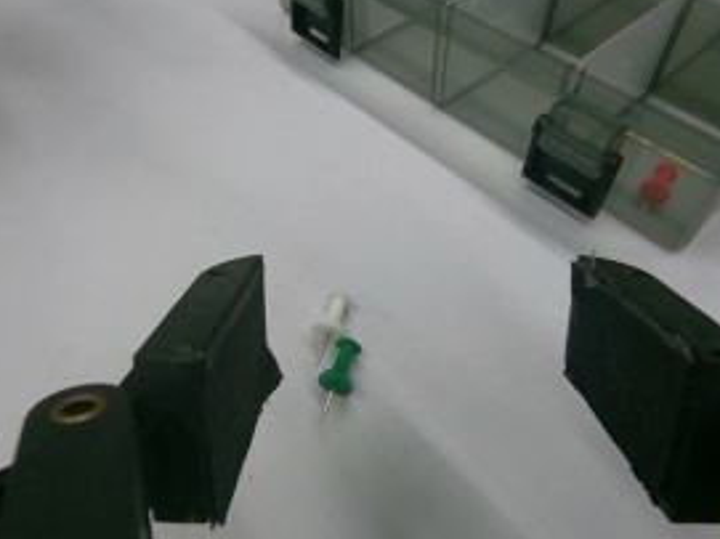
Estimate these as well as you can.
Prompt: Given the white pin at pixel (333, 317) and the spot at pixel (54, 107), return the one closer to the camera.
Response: The white pin at pixel (333, 317).

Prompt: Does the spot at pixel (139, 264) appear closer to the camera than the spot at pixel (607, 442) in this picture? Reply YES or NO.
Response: NO.

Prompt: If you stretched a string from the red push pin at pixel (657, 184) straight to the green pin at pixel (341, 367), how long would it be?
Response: 9.9 cm.

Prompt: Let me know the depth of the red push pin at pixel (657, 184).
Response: 15.6 cm.

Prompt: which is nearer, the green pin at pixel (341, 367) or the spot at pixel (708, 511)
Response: The spot at pixel (708, 511).

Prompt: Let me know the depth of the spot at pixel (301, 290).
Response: 16.5 cm.

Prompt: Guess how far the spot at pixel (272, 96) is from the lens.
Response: 21.8 cm.

